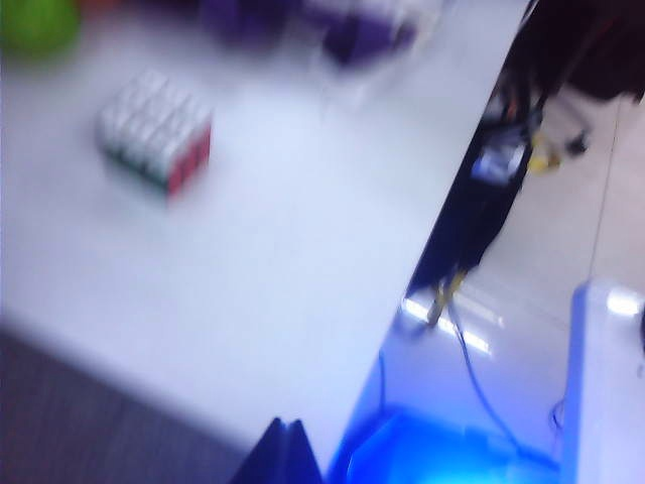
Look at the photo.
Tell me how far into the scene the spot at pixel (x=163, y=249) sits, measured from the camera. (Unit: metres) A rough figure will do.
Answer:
0.35
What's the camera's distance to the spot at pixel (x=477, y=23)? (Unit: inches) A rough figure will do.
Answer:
22
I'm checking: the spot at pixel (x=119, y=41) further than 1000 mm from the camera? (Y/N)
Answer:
N
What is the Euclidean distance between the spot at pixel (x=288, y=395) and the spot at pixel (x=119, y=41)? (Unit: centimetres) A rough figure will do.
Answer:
34
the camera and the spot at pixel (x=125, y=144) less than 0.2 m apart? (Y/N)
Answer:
N
